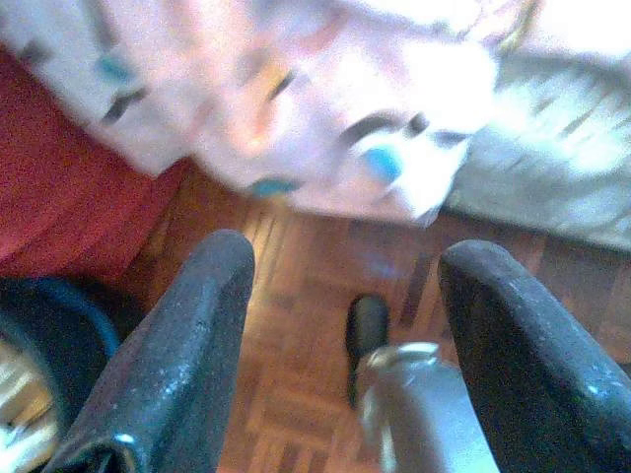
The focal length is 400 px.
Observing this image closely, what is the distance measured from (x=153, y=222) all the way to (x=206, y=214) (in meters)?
0.084

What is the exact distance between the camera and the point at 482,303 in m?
0.079

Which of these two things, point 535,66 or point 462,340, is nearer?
point 462,340

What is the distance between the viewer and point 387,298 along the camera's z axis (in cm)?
66.0

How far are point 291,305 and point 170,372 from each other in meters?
0.612

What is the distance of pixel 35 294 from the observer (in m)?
0.436

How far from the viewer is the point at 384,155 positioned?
10.12 inches

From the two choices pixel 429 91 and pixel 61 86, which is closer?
pixel 429 91

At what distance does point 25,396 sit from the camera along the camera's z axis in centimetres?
52.4

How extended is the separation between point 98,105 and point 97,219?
0.687 feet

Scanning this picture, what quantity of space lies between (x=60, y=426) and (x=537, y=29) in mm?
507

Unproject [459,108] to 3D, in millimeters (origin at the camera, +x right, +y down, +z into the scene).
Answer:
(81, -73, 226)

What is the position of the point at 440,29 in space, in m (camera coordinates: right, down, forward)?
(0.060, -0.102, 0.194)

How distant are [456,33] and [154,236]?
0.573m

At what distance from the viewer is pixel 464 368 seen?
0.090 m

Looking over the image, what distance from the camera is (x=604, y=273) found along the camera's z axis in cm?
65.0

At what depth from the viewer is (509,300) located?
0.070 metres

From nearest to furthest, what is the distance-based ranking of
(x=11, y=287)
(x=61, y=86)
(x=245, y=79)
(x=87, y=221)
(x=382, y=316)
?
(x=245, y=79)
(x=61, y=86)
(x=11, y=287)
(x=87, y=221)
(x=382, y=316)

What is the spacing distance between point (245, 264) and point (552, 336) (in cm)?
6.2

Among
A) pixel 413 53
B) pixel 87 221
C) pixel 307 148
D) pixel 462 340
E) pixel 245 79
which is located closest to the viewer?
pixel 462 340

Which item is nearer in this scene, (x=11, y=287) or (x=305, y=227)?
(x=11, y=287)

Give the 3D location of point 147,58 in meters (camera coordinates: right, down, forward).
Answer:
(-0.112, -0.118, 0.263)

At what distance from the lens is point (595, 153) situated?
0.280 m
